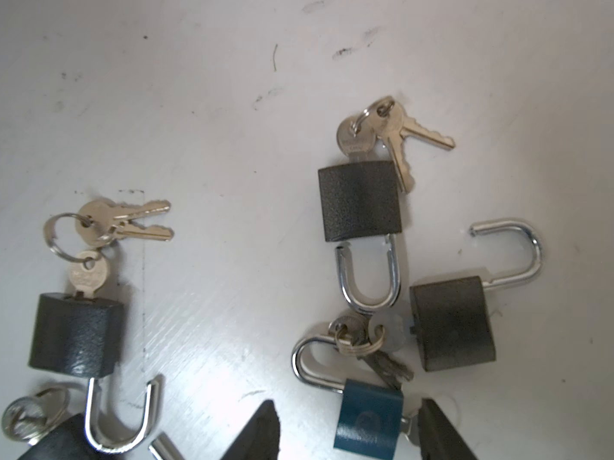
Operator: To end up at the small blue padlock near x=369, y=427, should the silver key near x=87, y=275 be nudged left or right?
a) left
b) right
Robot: b)
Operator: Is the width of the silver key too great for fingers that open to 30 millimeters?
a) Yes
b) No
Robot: b)
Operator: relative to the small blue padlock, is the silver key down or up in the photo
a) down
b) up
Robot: b)
